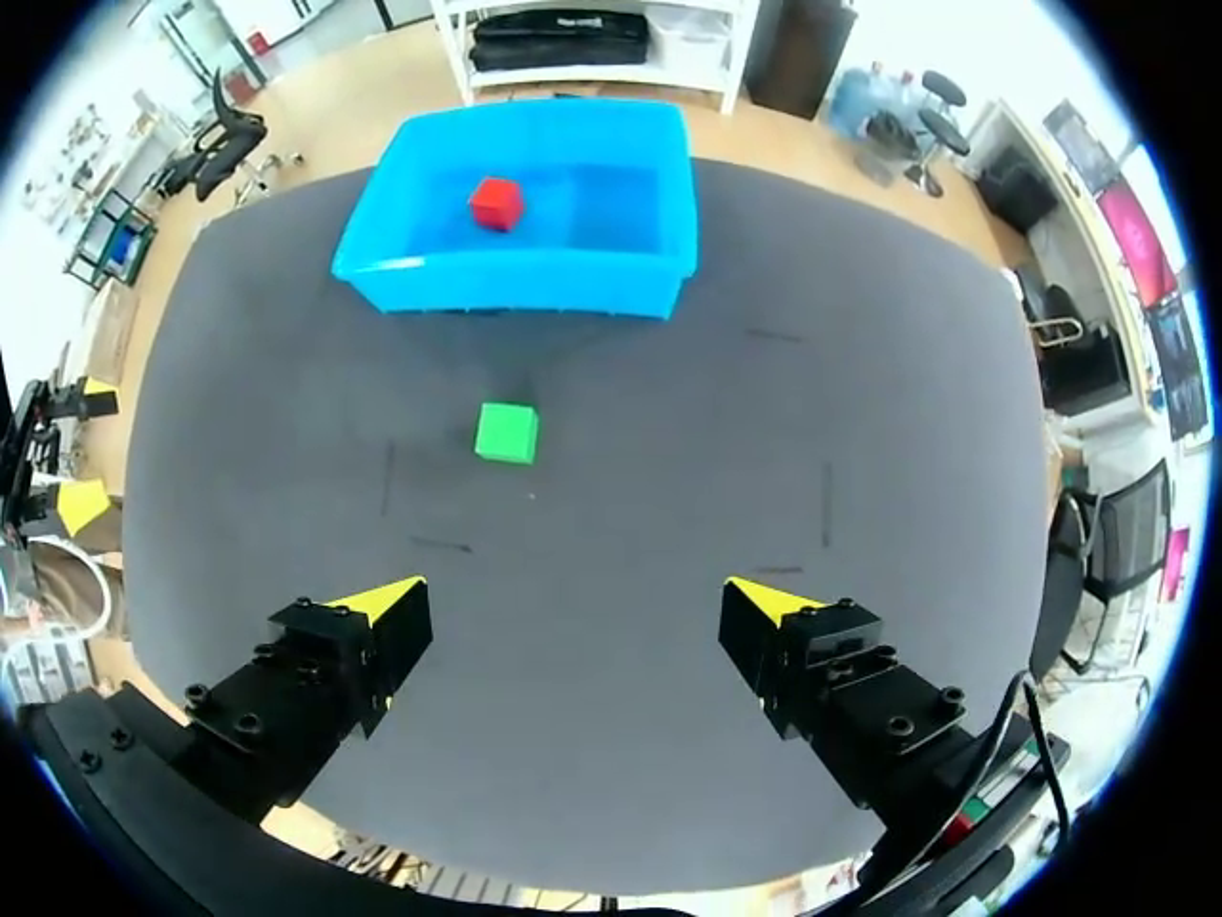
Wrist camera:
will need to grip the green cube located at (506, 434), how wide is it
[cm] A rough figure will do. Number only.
3
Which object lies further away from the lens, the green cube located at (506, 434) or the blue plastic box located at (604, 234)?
blue plastic box
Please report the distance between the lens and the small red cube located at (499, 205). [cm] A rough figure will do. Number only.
25
